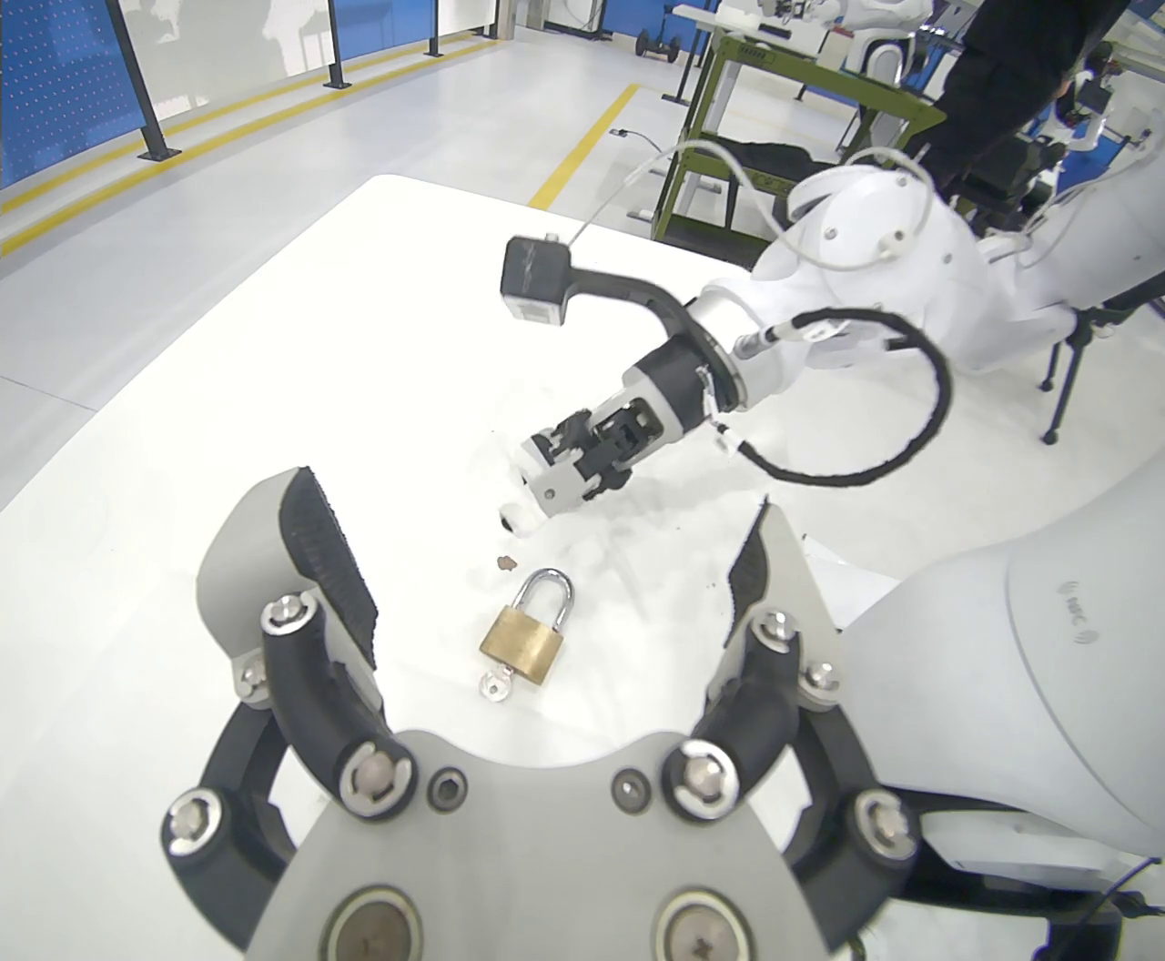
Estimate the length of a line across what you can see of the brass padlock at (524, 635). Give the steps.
Real size ≈ 9.6 cm
Edges: (494, 700), (556, 569)
Size in pixels = √((556 - 494)² + (700 - 569)²) = 145 px
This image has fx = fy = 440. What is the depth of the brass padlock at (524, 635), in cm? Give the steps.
Distance = focal length · real size / size in pixels = 440 · 9.6 / 145 = 29.1 cm
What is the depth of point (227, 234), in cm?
153.8
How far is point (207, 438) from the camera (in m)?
0.33
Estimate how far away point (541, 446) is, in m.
0.28
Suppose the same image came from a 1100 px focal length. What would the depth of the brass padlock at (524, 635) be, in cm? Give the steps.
Distance = focal length · real size / size in pixels = 1100 · 9.6 / 145 = 72.8 cm
